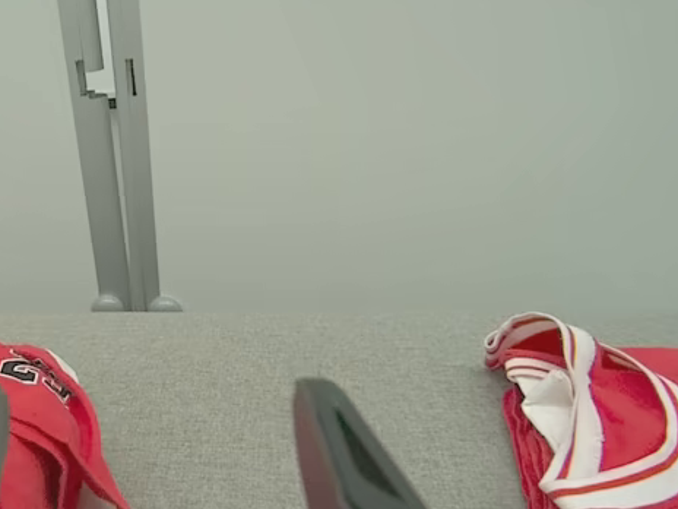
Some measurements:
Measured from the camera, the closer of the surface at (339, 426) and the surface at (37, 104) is the surface at (339, 426).
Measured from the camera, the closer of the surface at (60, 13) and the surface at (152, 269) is the surface at (60, 13).
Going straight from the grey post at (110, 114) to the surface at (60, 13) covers eleven centimetres.
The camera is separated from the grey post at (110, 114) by seventy-four centimetres.
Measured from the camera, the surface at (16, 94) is seventy-two centimetres away.
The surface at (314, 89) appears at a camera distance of seventy-four centimetres.
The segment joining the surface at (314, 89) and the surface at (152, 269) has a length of twenty-six centimetres.
